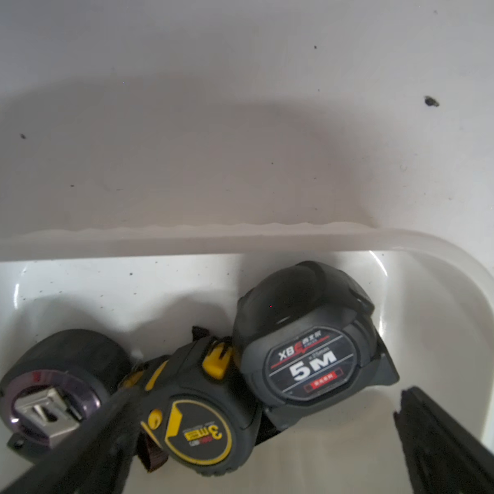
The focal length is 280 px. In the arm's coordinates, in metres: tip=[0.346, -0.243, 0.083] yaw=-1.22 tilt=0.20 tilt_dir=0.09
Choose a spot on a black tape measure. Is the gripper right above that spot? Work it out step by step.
Black tape measure: at (312, 354)
Spot straight below the gripper: (267, 349)
Error right in the image ≈ 0.019 m
Error up in the image ≈ -0.003 m
Image right, in the arm's axes = (cos(yaw), sin(yaw)) = (cos(-1.22), sin(-1.22)) = (0.344, -0.939)
Image up, in the arm's axes = (-sin(yaw), cos(yaw)) = (0.939, 0.344)
Move = error right × image right + error up × image up = 0.019 × (0.344, -0.939) + (-0.003) × (0.939, 0.344) = (0.004, -0.019) m
Goal = tip + move = (0.346, -0.243) + (0.004, -0.019) = (0.350, -0.262) m
Length of the move = √(0.004² + (-0.019)²) = 0.019 m
Lined up (within 0.02 m)? 0.019 < 0.02, so yes
